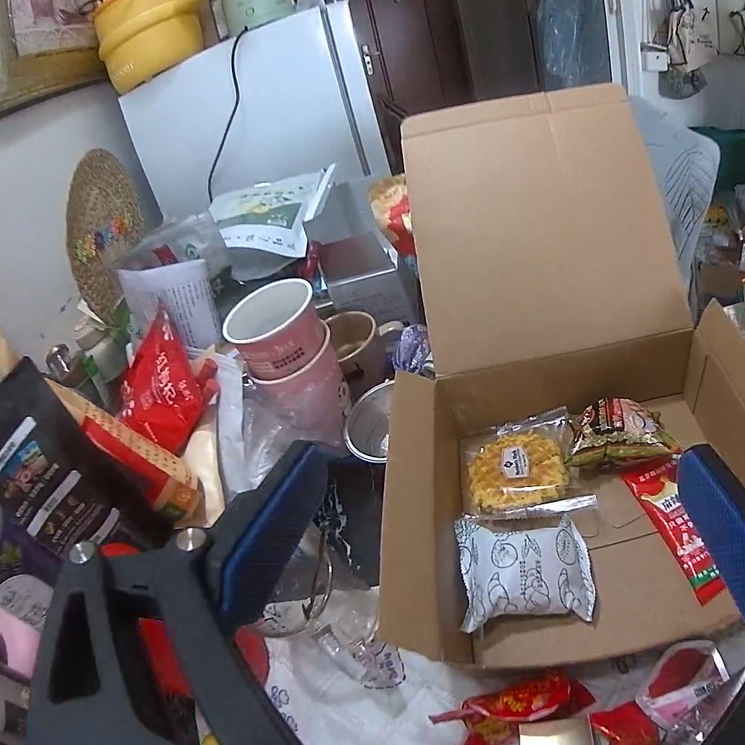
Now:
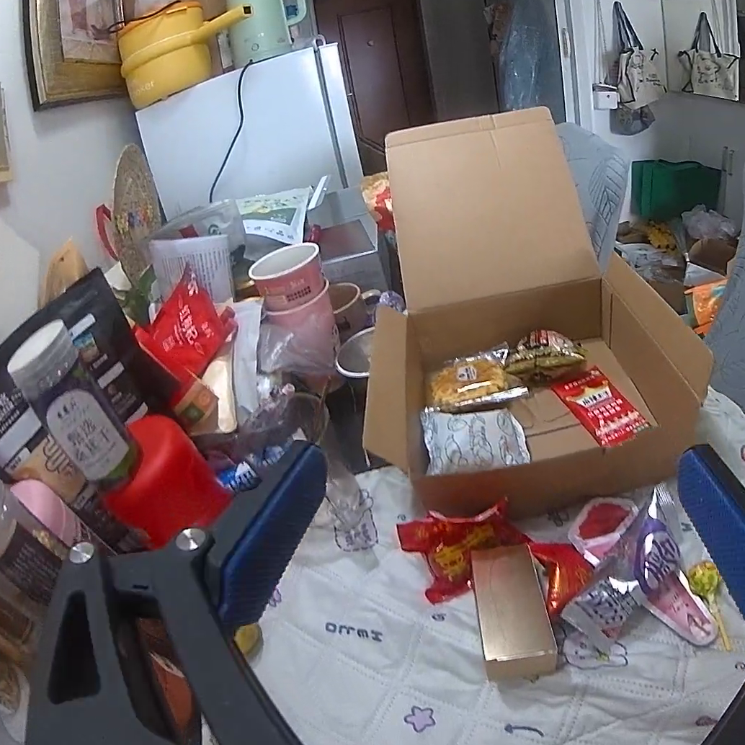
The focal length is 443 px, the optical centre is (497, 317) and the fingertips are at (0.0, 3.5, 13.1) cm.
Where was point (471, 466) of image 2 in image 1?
[521, 611]
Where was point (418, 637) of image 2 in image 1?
out of view
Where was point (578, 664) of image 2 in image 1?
out of view
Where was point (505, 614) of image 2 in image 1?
out of view
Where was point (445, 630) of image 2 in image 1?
out of view
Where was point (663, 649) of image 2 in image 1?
out of view
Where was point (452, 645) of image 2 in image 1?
out of view
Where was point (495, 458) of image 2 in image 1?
[552, 601]
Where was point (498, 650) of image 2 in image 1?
out of view
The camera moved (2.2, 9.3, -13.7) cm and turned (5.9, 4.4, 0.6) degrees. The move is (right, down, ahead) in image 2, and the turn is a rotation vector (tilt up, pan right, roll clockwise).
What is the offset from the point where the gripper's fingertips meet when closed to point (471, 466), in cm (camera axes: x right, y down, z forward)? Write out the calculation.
In image 1: (521, 611)
Lens distortion: too large to triangulate
Depth ≈ 36.6 cm
Right of the camera ≈ -2.2 cm
Down from the camera ≈ 12.8 cm
From the fingertips = (right, down, depth) − fingertips = (-2.2, 12.8, 36.6) − (0.0, 3.5, 13.1) = (-2.2, 9.3, 23.5) cm
Is that point where the fingertips would close? no
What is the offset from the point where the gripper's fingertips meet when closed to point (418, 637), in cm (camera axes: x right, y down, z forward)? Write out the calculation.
In image 1: out of view, so can't triangulate
Depth ≈ 25.6 cm
Right of the camera ≈ -5.7 cm
Down from the camera ≈ 23.2 cm
From the fingertips = (right, down, depth) − fingertips = (-5.7, 23.2, 25.6) − (0.0, 3.5, 13.1) = (-5.7, 19.7, 12.5) cm
Is that point where the fingertips would close? no
